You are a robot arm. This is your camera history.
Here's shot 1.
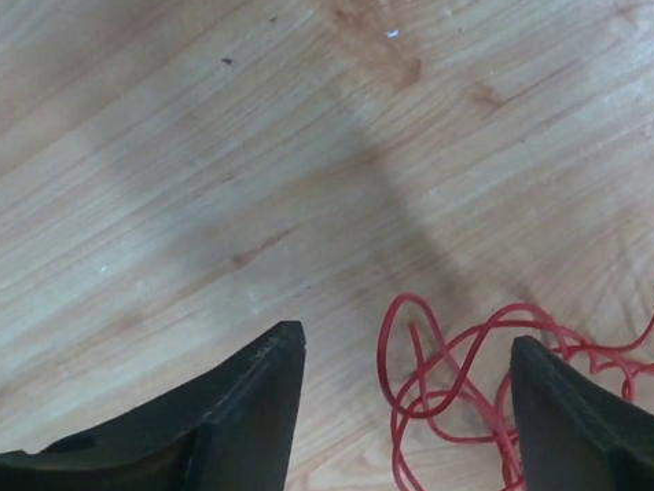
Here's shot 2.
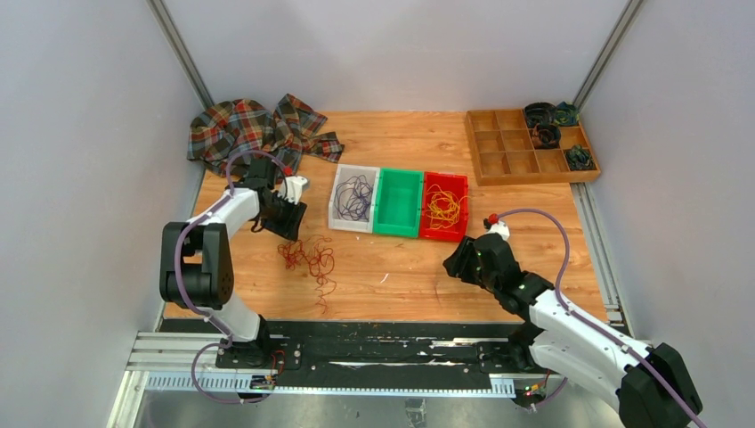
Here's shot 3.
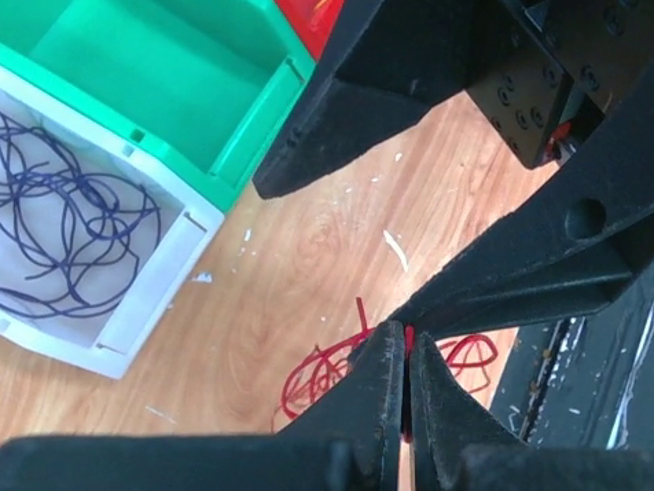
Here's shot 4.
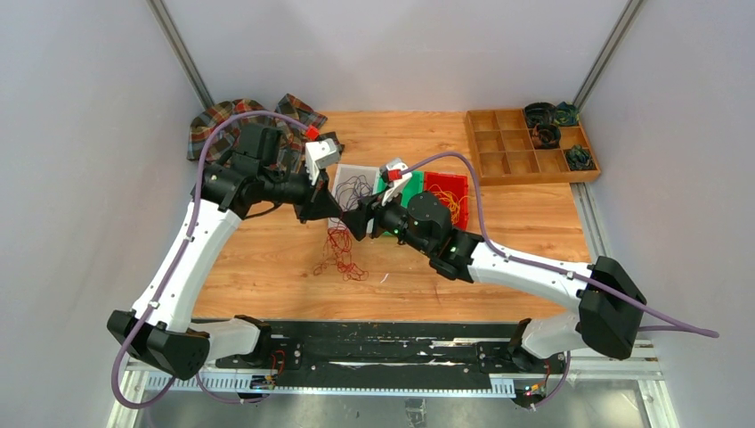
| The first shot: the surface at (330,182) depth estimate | 15.3 centimeters |
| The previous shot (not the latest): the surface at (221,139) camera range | 43.6 centimeters |
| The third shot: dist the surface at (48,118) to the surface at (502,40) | 27.9 centimeters |
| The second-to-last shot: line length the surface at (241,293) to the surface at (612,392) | 29.3 centimeters |
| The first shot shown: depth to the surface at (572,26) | 13.2 centimeters |
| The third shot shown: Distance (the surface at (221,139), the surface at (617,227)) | 35.8 centimeters |
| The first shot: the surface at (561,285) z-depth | 16.2 centimeters |
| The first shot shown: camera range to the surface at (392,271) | 16.3 centimeters |
